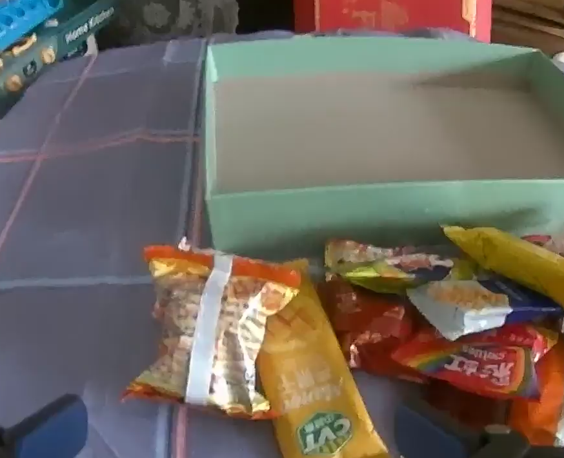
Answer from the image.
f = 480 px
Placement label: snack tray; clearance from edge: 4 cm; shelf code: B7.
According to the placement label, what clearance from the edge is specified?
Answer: 4 cm
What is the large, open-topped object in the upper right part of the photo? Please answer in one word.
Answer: Box
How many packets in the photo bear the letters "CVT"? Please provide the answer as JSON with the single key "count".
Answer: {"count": 1}
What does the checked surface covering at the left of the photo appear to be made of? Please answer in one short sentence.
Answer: It appears to be made of woven fabric.
Depth to the yellow bar at <316, 418>, please.
Answer: Somewhere near 23.1 cm.
Which one is closer to the lens, the shallow mint-green box at <426, 202> or the point at <213, 328>, in this image?
Answer: That would be the point at <213, 328>.
